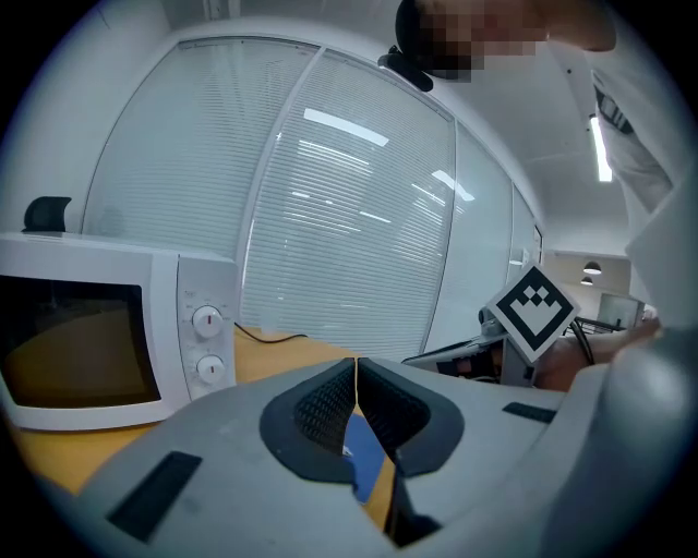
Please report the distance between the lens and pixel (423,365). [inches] The camera is 5.9 inches from pixel (423,365).
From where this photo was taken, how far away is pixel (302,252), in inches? Roughly 26.3 inches from the viewpoint.
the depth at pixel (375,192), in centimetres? Somewhere near 74.3 centimetres.
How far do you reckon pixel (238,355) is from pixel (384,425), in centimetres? Straight line: 43.6 centimetres.
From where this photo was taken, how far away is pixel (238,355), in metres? I'd estimate 0.356 metres.
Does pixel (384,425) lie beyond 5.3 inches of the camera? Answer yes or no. No.
